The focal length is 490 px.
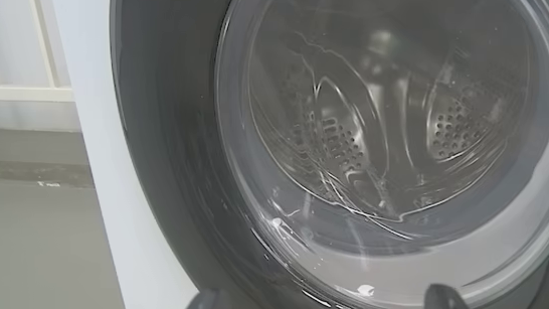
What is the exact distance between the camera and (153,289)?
1.894 ft

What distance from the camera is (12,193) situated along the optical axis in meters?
1.52

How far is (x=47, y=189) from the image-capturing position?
1.54 m

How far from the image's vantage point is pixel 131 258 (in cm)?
56.7

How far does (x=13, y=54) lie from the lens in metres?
1.50

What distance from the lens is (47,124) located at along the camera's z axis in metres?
1.63
